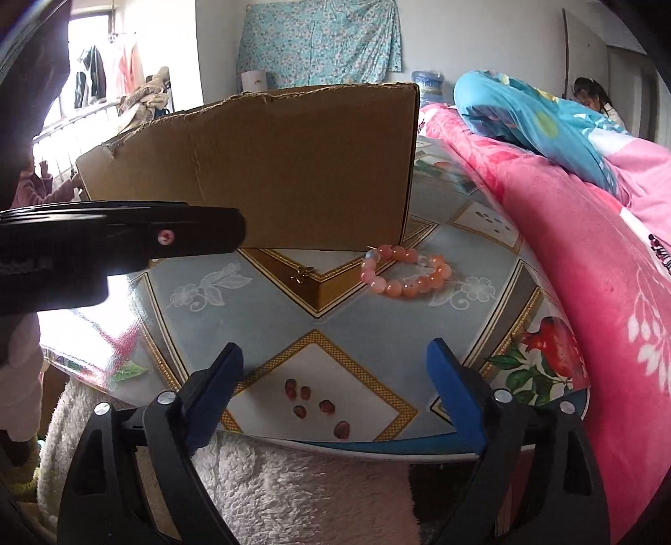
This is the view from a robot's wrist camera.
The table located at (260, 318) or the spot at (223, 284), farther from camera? the spot at (223, 284)
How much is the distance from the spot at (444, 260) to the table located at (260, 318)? around 12.8 centimeters
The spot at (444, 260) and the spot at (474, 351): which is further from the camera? the spot at (444, 260)
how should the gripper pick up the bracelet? pinch the beads gently from above
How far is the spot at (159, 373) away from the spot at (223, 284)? around 7.5 centimeters
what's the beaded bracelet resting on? the patterned tabletop
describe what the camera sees A gripper faces a round patterned table holding a cardboard box, a pink beaded bracelet and a few small dark red pieces, with a pink-covered bed to the right and clothes hanging in the background.
